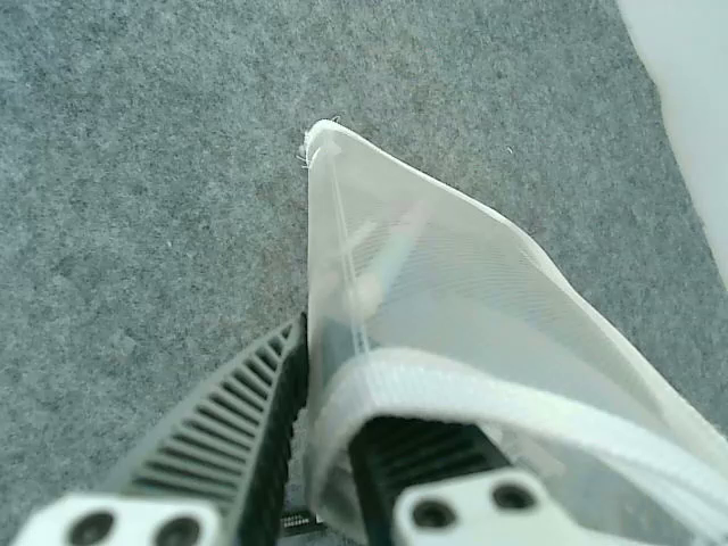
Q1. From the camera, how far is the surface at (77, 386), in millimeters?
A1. 220 mm

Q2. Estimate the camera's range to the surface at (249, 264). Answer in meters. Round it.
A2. 0.25 m

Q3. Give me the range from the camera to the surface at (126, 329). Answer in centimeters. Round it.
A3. 23 cm

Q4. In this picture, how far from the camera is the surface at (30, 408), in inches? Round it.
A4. 8 in

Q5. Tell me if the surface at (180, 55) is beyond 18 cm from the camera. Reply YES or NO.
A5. YES

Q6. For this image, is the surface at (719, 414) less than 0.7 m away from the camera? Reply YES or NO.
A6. YES

